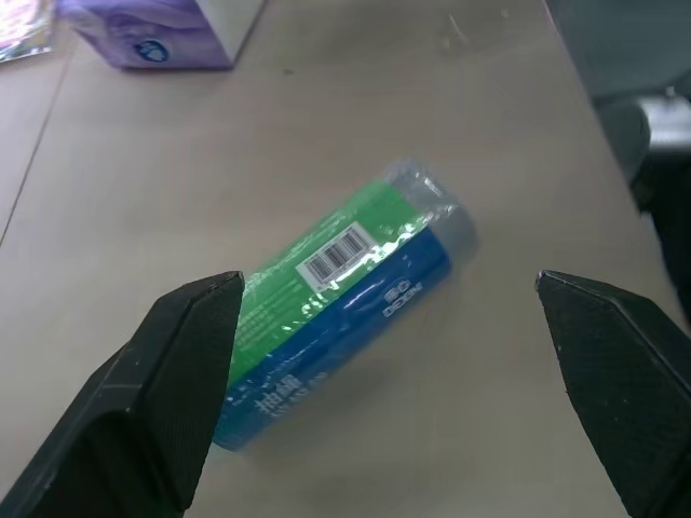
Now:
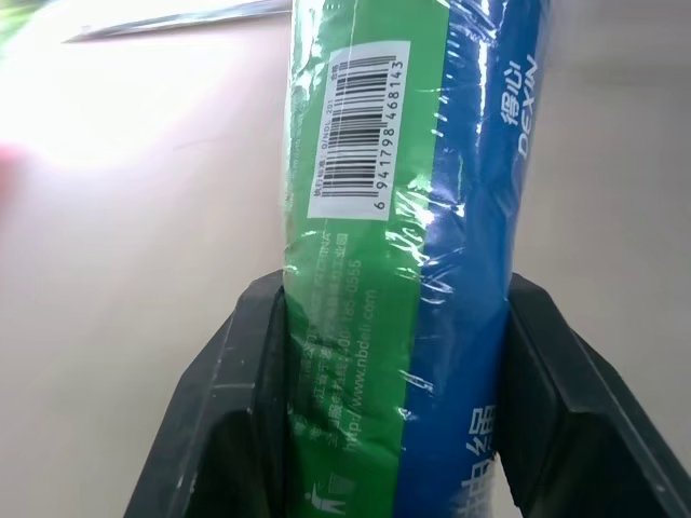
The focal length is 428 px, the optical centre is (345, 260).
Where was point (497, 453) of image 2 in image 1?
on the gripper
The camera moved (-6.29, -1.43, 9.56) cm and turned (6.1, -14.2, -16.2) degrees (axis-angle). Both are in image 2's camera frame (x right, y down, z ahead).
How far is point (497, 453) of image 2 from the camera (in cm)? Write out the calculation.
In image 1: it moves with the camera, so can't triangulate
Depth by eye ~ 7.6 cm
